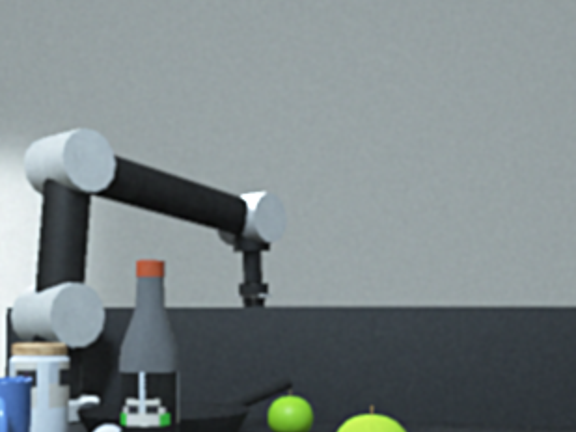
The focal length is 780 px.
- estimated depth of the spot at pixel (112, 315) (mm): 1432
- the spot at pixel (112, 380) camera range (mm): 1415
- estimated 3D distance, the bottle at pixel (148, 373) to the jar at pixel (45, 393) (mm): 226
